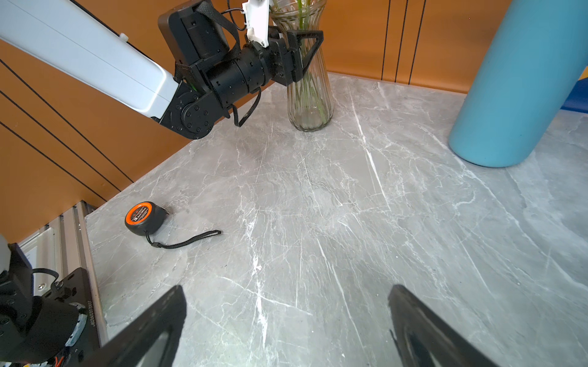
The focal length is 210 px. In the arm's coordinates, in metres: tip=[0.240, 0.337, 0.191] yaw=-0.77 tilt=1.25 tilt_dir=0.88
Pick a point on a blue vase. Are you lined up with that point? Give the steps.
Blue vase: at (531, 92)
Going straight down, the gripper lands at: (324, 349)
Offset right in the picture ≈ 0.271 m
Offset up in the picture ≈ 0.193 m
Picture right, in the arm's axes = (cos(yaw), sin(yaw)) = (cos(-0.77), sin(-0.77)) = (0.718, -0.696)
Picture up, in the arm's axes = (-sin(yaw), cos(yaw)) = (0.696, 0.718)
Move = offset right * picture right + offset up * picture up = 0.271 * (0.718, -0.696) + 0.193 * (0.696, 0.718) = (0.329, -0.050) m
New position = tip + move = (0.240, 0.337) + (0.329, -0.050) = (0.569, 0.287) m
Length of the move = sqrt(0.329^2 + (-0.050)^2) = 0.333 m
Lined up (within 0.02 m)? 0.333 >= 0.02, so no
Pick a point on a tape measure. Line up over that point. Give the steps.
Tape measure: at (145, 216)
Going straight down, the gripper lands at: (324, 349)
Offset right in the picture ≈ -0.286 m
Offset up in the picture ≈ 0.182 m
Picture right, in the arm's axes = (cos(yaw), sin(yaw)) = (cos(-0.77), sin(-0.77)) = (0.718, -0.696)
Picture up, in the arm's axes = (-sin(yaw), cos(yaw)) = (0.696, 0.718)
Move = offset right * picture right + offset up * picture up = -0.286 * (0.718, -0.696) + 0.182 * (0.696, 0.718) = (-0.079, 0.330) m
New position = tip + move = (0.240, 0.337) + (-0.079, 0.330) = (0.161, 0.667) m
Length of the move = sqrt((-0.079)^2 + 0.330^2) = 0.339 m
Lined up before moving (within 0.02 m)? 0.339 >= 0.02, so no
